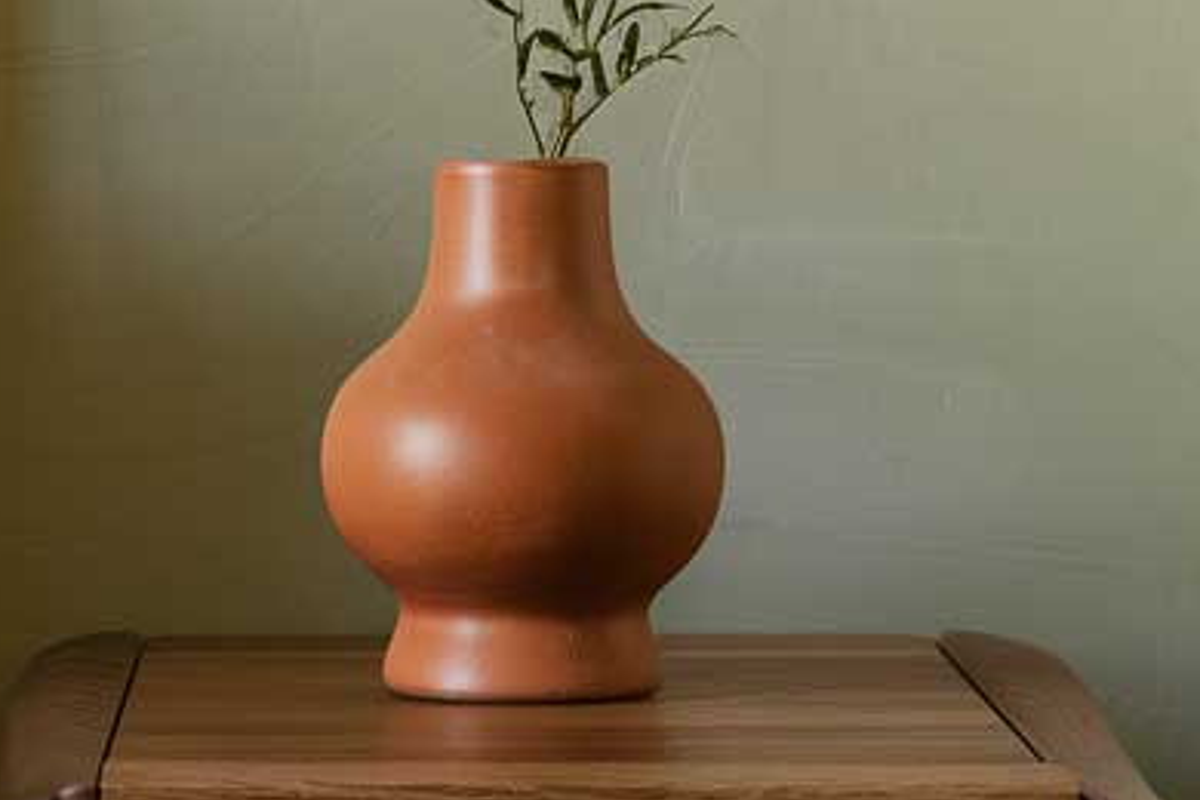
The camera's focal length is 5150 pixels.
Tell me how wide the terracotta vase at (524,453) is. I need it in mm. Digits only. 159
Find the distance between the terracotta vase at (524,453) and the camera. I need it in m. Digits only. 2.036
